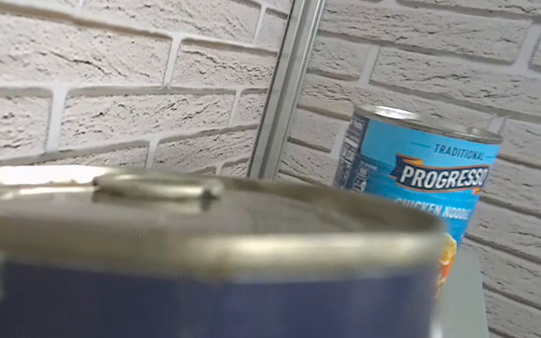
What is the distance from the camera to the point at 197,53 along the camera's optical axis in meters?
0.466

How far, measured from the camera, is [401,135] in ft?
1.053

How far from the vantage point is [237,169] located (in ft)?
2.239

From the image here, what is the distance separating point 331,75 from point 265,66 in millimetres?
94

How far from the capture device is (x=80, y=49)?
307 millimetres

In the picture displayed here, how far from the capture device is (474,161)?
326 mm

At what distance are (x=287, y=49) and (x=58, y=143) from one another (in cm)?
41.8

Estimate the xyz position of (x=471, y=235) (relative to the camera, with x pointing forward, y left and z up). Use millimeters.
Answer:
(654, -224, -76)

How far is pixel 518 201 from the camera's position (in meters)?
0.633

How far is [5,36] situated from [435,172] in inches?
10.66

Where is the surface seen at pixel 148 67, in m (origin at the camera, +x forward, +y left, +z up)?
(0.394, 0.108, 0.083)

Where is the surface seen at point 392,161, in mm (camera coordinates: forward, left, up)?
(323, -69, 4)

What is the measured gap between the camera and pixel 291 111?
696mm

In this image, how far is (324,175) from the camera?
706mm

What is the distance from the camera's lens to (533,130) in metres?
0.619

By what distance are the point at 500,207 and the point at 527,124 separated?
0.300 ft
